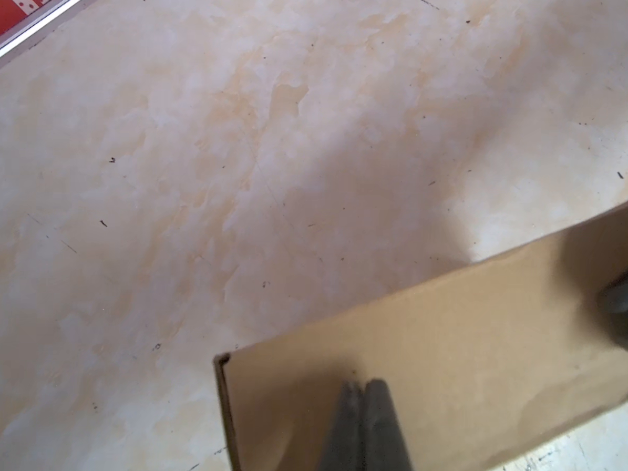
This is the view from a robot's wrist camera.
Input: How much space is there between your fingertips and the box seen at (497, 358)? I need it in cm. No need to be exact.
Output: It measures 4 cm.
